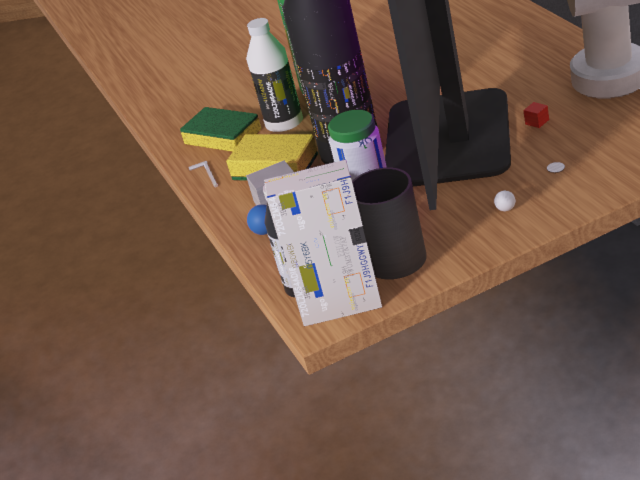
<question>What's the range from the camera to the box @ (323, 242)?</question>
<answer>4.4 feet.</answer>
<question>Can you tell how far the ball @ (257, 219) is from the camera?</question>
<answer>5.1 feet.</answer>
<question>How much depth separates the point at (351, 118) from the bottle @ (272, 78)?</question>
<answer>0.8 feet.</answer>
